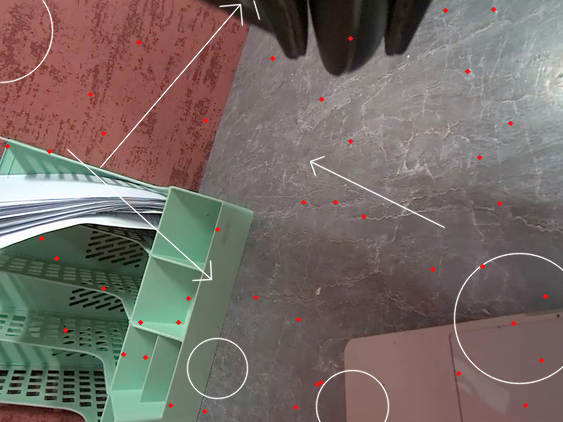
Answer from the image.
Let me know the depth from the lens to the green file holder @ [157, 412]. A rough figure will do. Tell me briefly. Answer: About 408 mm from the camera.
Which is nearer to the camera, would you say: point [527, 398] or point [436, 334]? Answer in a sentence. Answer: The closer one is point [527, 398].
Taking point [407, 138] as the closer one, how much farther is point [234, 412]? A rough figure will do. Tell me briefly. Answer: Close to 115 mm.
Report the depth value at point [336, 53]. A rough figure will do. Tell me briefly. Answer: Depth: 92 mm.
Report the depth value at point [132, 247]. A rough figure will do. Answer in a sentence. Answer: Point [132, 247] sits about 673 mm away.
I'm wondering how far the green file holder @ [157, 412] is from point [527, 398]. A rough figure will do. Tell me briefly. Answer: Estimated: 403 mm.
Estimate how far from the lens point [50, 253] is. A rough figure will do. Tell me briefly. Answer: 614 mm.
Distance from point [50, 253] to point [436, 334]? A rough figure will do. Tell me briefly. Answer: Somewhere around 635 mm.
